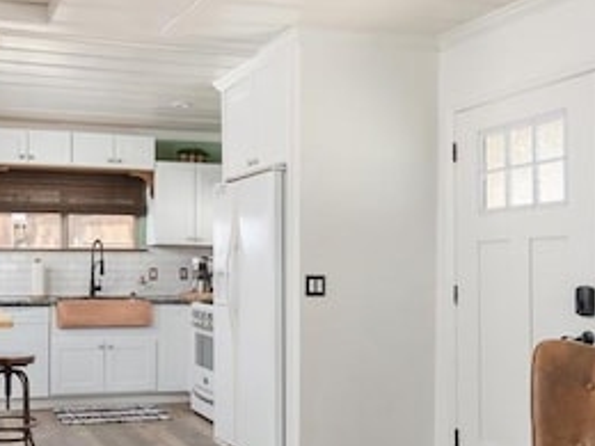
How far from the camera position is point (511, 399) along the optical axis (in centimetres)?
415

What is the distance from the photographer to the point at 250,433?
472 cm

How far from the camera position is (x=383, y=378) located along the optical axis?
4.56 metres

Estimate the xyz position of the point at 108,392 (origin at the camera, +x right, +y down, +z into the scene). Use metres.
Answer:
(-1.64, 1.47, 6.54)

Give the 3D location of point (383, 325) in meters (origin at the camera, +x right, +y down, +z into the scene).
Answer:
(0.47, 0.59, 4.57)

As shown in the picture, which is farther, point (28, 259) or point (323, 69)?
point (28, 259)

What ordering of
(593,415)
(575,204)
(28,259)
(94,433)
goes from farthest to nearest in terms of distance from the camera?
1. (28,259)
2. (94,433)
3. (575,204)
4. (593,415)

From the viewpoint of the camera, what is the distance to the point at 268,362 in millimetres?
4512

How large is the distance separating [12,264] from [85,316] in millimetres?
1041

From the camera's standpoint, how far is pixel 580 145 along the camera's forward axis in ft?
12.7

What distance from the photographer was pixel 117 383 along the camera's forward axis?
6562 mm

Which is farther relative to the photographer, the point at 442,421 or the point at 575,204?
the point at 442,421

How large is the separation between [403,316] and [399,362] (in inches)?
10.4

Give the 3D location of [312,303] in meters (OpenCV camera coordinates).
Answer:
(0.07, 0.45, 4.39)

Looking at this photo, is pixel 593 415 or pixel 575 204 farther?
pixel 575 204

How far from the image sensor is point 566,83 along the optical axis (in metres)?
3.97

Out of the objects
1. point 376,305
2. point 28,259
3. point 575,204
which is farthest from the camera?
point 28,259

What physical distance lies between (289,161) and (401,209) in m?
0.71

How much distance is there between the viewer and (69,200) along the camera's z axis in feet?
23.4

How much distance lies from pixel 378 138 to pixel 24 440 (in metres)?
2.91

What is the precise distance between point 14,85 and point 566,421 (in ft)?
14.3

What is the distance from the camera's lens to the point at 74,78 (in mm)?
5391

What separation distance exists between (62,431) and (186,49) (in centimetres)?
289
